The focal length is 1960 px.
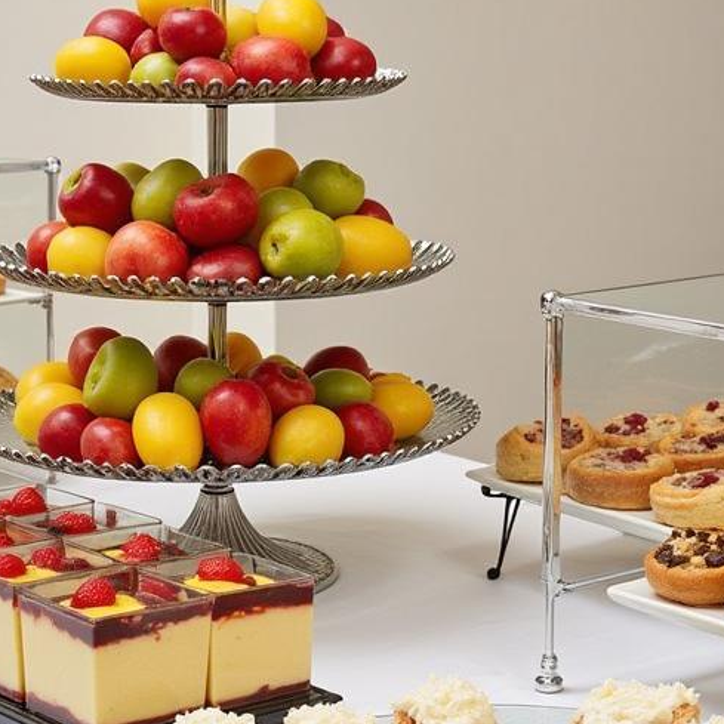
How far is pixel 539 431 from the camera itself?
1.65 metres

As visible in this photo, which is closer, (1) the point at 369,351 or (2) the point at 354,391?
(2) the point at 354,391

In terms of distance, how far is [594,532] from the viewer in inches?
68.3

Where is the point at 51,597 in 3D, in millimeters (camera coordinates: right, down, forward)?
(-195, 148, 1240)

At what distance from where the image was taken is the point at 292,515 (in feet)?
6.22

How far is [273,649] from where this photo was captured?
127cm

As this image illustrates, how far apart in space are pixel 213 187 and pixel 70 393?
206 millimetres

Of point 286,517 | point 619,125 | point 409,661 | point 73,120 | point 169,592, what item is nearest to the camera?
point 169,592

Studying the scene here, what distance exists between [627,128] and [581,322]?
2.28 m

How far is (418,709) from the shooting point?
1108 mm

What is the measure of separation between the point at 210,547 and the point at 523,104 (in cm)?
229

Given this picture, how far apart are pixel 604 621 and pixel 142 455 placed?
0.39 metres

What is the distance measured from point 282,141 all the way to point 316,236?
1640 mm

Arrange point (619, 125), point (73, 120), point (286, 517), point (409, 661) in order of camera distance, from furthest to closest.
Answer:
point (619, 125), point (73, 120), point (286, 517), point (409, 661)

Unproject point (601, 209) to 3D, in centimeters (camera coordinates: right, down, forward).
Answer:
(45, -29, 366)

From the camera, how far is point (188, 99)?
4.93ft

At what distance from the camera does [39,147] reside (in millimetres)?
3004

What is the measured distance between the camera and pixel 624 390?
1520mm

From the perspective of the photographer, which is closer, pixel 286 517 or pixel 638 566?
pixel 638 566

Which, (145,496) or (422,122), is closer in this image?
(145,496)

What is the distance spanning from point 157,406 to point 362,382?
0.57ft

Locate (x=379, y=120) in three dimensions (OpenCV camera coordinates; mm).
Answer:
(31, -401, 3305)

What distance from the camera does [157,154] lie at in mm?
3151
